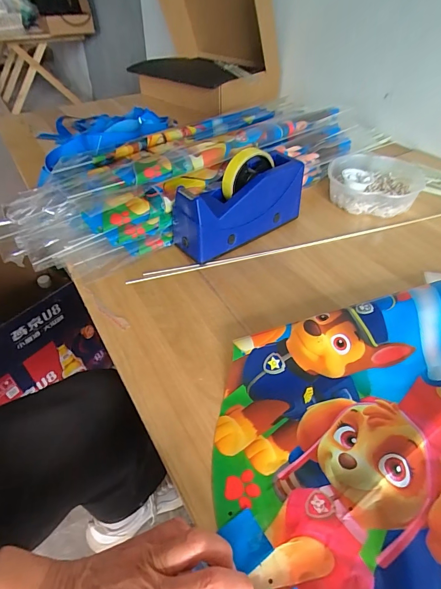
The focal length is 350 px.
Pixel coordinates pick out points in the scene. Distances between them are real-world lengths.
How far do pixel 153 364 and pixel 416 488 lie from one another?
0.859 ft

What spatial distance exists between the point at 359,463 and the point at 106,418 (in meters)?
0.239

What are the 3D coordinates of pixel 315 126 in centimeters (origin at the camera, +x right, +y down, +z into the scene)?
(18.3, -32.1, 67.2)

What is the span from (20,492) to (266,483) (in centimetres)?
22.8

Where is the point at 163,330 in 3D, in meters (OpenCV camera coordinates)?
(-0.067, 0.042, 0.410)

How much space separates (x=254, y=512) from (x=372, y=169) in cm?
60.6

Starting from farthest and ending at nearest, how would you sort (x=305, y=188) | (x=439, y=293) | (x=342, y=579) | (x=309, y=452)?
(x=305, y=188) > (x=439, y=293) > (x=309, y=452) > (x=342, y=579)

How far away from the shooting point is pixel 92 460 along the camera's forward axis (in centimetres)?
35.2

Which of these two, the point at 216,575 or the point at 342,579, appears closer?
the point at 216,575

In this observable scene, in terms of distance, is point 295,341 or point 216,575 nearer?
point 216,575

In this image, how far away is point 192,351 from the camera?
387 millimetres

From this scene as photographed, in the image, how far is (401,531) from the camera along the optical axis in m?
0.260

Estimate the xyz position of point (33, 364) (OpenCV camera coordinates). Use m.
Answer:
(-0.399, 0.150, 0.747)

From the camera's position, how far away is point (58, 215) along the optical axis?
484mm

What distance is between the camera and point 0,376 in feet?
2.335

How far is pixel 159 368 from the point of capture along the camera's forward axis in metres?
0.373

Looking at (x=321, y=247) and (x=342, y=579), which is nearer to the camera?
(x=342, y=579)

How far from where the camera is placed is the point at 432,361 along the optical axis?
376 mm

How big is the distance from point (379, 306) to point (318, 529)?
0.243 m

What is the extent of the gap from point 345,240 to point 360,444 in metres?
0.324

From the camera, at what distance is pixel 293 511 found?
0.271 metres

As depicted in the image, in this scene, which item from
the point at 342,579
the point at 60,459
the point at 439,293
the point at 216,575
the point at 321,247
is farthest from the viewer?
the point at 321,247

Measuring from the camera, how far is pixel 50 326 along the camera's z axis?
75.2 cm
